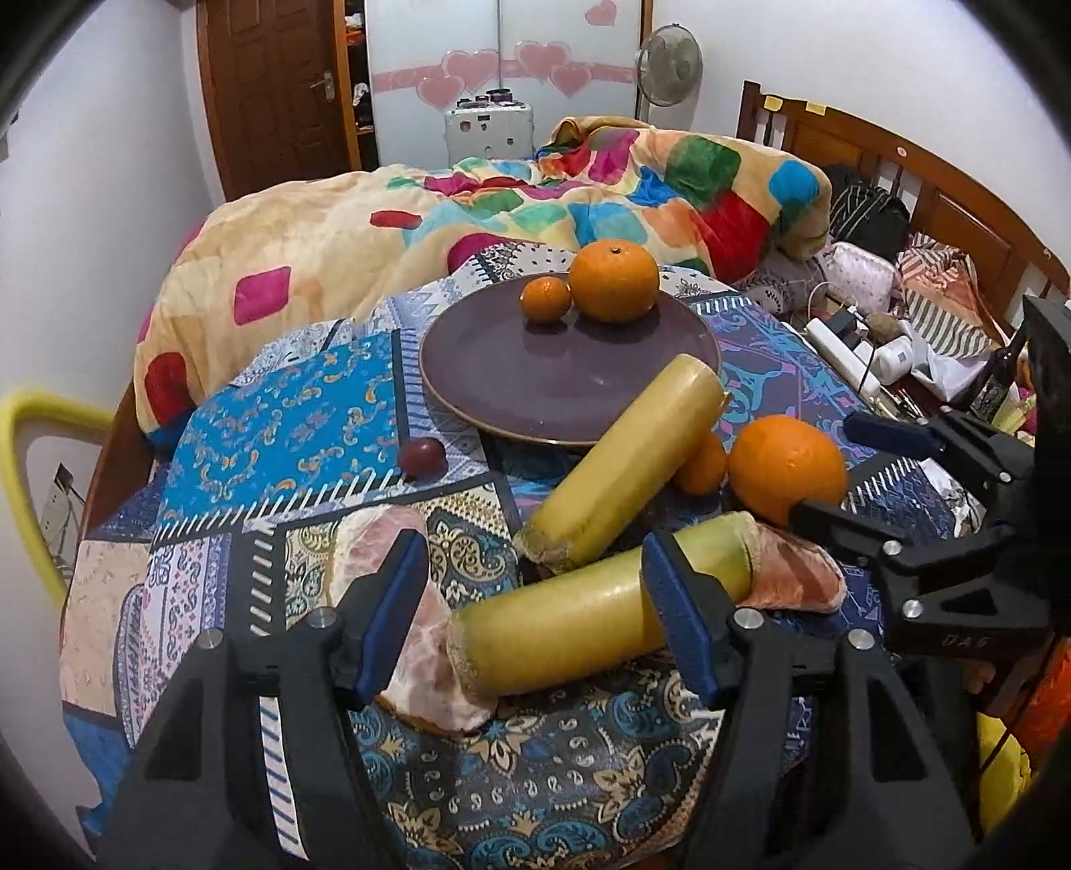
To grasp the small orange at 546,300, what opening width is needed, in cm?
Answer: I'd say 3.7 centimeters.
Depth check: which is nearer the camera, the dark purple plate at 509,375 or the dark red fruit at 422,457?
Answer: The dark red fruit, by the look of it.
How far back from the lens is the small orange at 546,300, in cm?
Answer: Its depth is about 28.1 centimeters.
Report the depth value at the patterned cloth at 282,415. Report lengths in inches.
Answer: I'd estimate 9.7 inches.
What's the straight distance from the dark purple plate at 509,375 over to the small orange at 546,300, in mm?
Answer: I get 66 millimeters.
